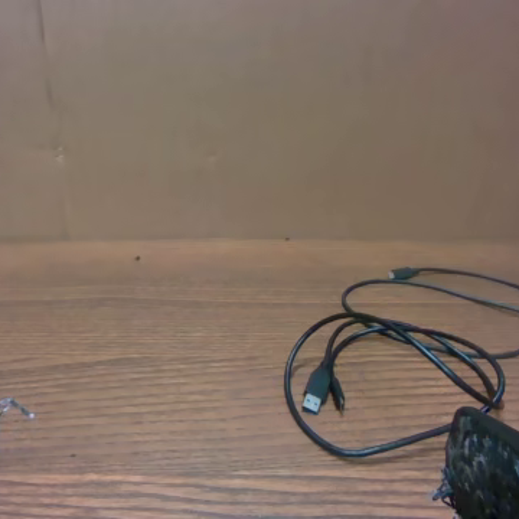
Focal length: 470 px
What side-to-side motion aligns the claw with the plug at 320,379? Round it.
right 0.08 metres
If the hand keeps moving straight where it points, how far until the fingertips are level with the plug at 320,379? Round it.
0.23 metres
